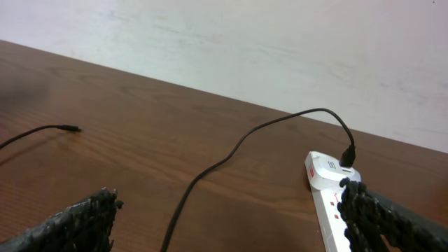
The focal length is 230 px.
- How should I move, left or right, to get my gripper in line with the white adapter? Reply in plain English.
- Easy: right.
- How much does the wrist need to advance for the fingertips to be even with the white adapter? Answer in centimeters. A rough figure will do. Reply in plain English.
- 20 centimetres forward.
